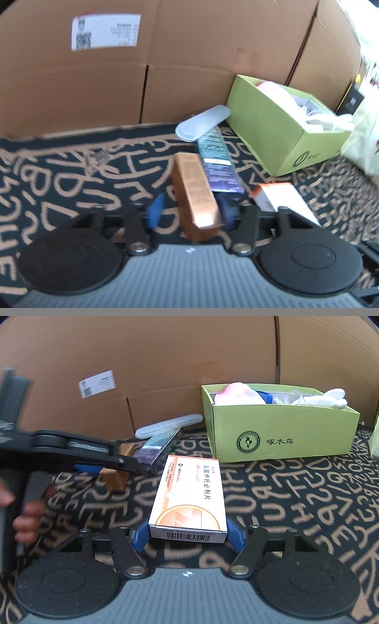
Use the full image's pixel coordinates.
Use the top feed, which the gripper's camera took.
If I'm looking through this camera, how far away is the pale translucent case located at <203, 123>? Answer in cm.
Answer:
24.2 cm
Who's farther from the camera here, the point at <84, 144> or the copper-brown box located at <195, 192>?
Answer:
The point at <84, 144>
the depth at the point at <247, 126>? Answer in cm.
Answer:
28.0 cm
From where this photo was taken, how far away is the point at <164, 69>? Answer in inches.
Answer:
8.8 in
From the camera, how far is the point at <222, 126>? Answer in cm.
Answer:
32.5 cm
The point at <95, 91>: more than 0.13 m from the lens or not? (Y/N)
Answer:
Y
